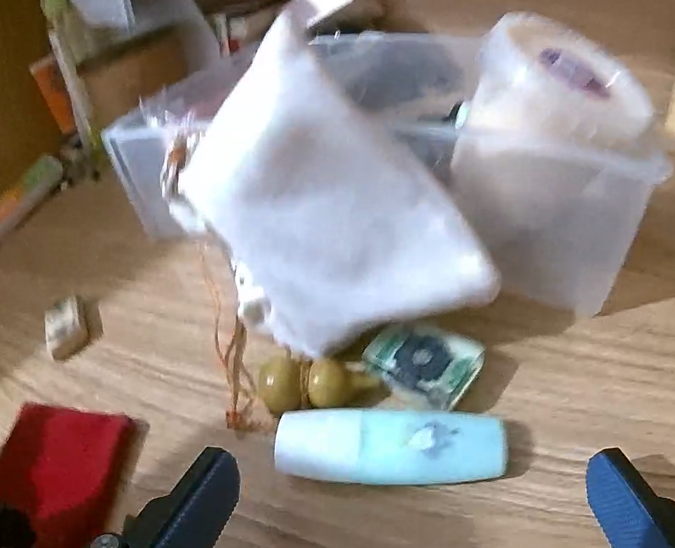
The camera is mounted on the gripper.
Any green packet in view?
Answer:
yes
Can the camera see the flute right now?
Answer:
no
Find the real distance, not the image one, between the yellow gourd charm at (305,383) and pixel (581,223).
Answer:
11.0 centimeters
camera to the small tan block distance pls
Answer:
19.7 centimeters
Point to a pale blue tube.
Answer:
(393,448)
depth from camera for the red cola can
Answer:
I can't spot any red cola can.
